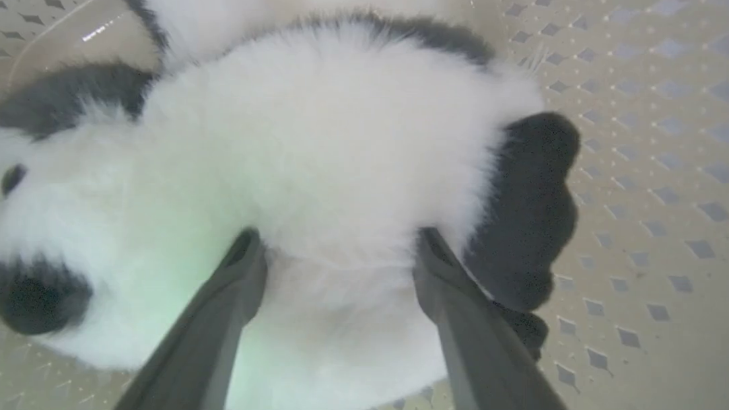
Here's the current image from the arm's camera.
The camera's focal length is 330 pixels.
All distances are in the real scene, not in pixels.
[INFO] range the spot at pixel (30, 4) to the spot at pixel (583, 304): 0.268 m
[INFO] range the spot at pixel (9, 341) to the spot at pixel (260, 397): 0.118 m
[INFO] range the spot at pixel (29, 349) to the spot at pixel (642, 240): 0.252 m
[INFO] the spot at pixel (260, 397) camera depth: 0.103 m
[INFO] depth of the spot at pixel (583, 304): 0.132 m
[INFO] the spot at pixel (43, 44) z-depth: 0.145 m
